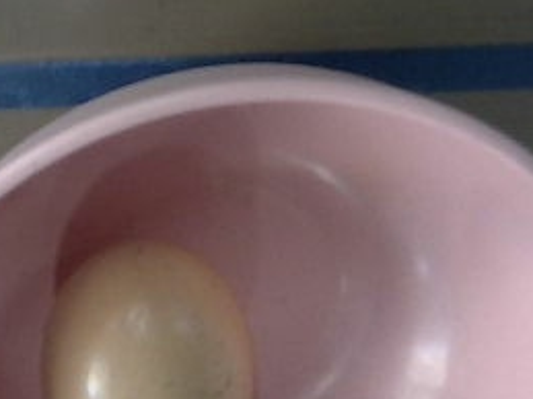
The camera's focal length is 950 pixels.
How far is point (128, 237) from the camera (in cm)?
19.5
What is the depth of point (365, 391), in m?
0.21
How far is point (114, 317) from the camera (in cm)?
18.0
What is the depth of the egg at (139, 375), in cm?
18.3
